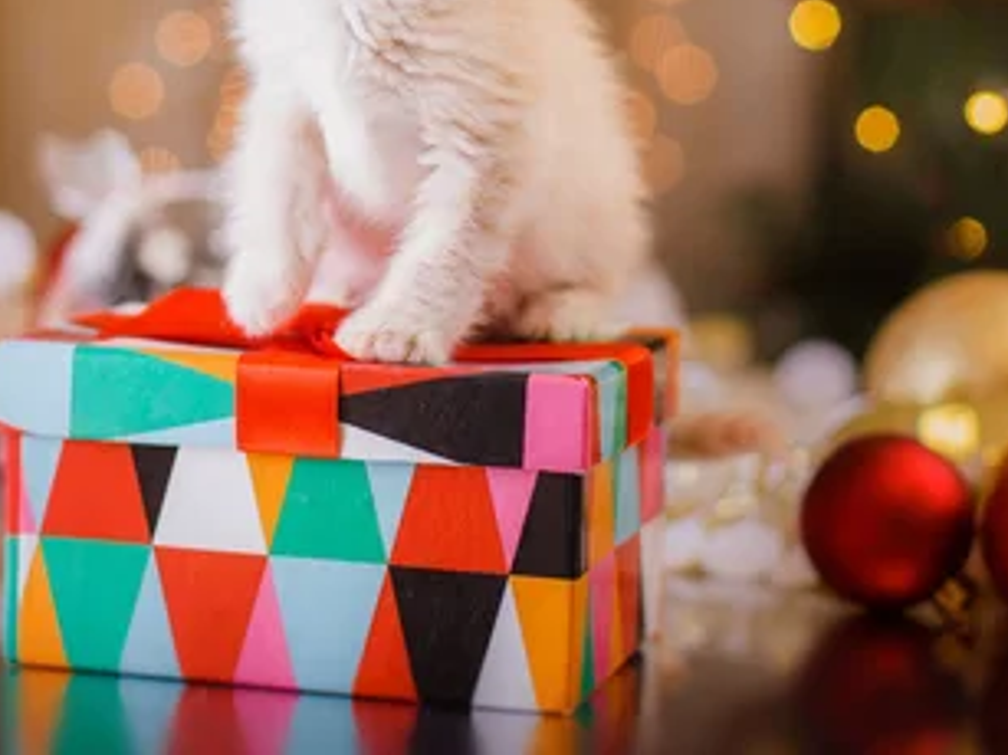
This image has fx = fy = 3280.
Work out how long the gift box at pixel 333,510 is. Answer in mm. 186
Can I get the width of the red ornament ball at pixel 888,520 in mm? 54
